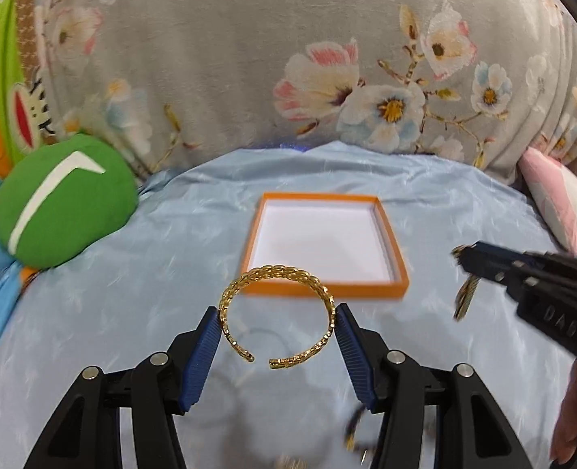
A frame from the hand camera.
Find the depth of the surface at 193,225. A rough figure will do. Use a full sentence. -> Relative to the camera, the surface at 193,225 sits at a depth of 41 centimeters.
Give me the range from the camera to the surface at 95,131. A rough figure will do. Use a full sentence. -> The image puts the surface at 95,131 at a depth of 42 centimeters.
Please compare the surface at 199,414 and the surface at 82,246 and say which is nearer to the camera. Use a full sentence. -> Comparing the surface at 199,414 and the surface at 82,246, the smaller distance from the camera belongs to the surface at 199,414.
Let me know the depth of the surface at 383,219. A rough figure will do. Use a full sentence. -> The camera sees the surface at 383,219 at a depth of 39 centimeters.
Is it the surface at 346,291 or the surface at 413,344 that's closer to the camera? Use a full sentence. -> Comparing how far the surface at 346,291 and the surface at 413,344 are from the camera, the nearer is the surface at 413,344.
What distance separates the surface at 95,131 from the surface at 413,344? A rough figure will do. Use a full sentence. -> The direct distance between the surface at 95,131 and the surface at 413,344 works out to 74 centimeters.
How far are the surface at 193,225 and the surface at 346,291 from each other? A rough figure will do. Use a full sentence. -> The real-world distance between the surface at 193,225 and the surface at 346,291 is approximately 28 centimeters.
